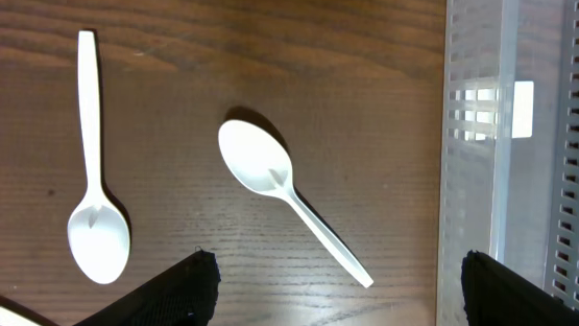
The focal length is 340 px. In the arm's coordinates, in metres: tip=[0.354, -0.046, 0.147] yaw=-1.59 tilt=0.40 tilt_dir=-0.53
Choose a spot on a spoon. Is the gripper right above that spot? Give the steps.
Spoon: at (256, 158)
Spot straight below the gripper: (292, 173)
Offset right in the picture ≈ -0.025 m
Offset up in the picture ≈ 0.012 m
Picture right, in the arm's axes = (cos(yaw), sin(yaw)) = (cos(-1.59), sin(-1.59)) = (-0.019, -1.000)
Picture up, in the arm's axes = (-sin(yaw), cos(yaw)) = (1.000, -0.019)
Move = offset right × picture right + offset up × picture up = -0.025 × (-0.019, -1.000) + 0.012 × (1.000, -0.019) = (0.012, 0.025) m
New position = tip + move = (0.354, -0.046) + (0.012, 0.025) = (0.366, -0.021) m
Length of the move = √(0.012² + 0.025²) = 0.028 m
Lined up (within 0.02 m)? 0.028 ≥ 0.02, so no
